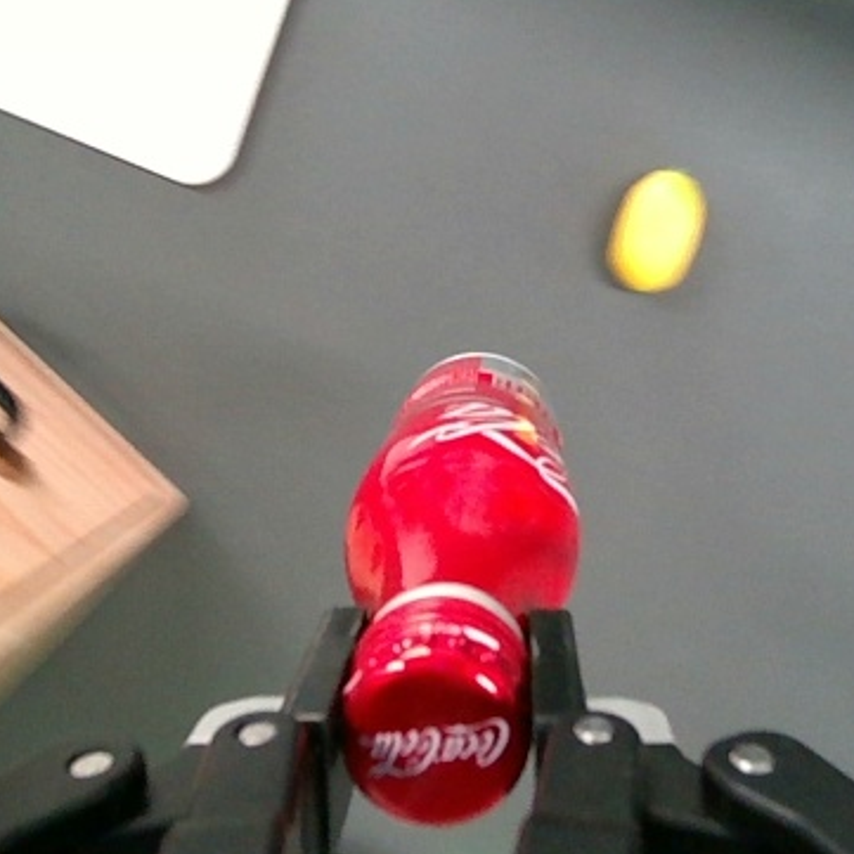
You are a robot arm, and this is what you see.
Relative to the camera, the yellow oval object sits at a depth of 0.609 meters.
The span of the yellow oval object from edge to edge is 0.057 meters.
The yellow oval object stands 0.043 meters high.
